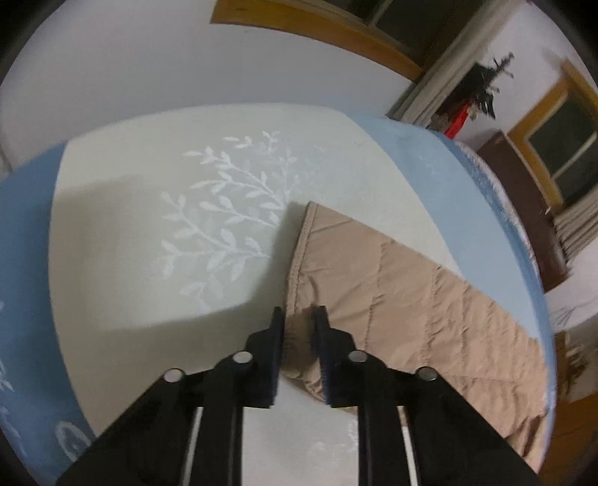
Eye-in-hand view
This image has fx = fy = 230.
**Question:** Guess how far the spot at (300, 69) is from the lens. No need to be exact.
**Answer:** 28 inches

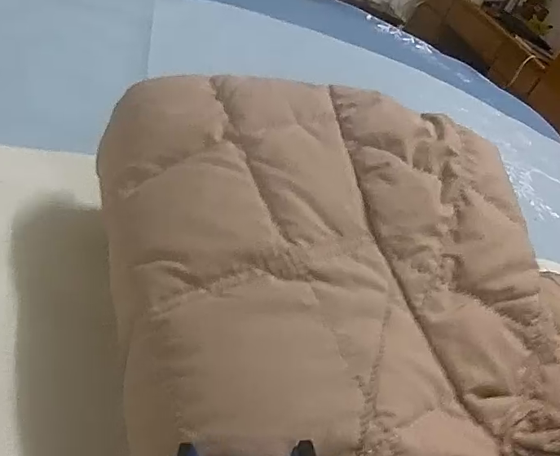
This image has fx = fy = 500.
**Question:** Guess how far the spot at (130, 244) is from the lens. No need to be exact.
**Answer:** 7 inches

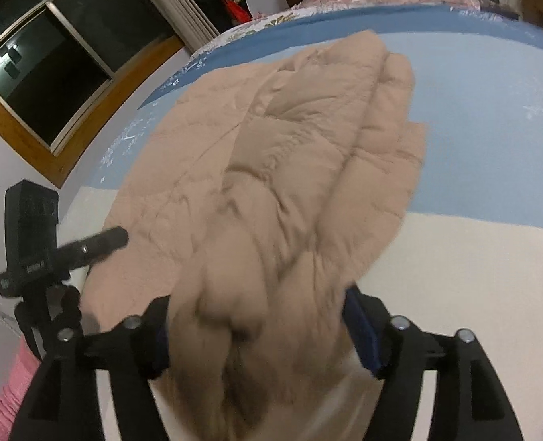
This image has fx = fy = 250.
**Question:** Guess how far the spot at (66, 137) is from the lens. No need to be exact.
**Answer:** 43 inches

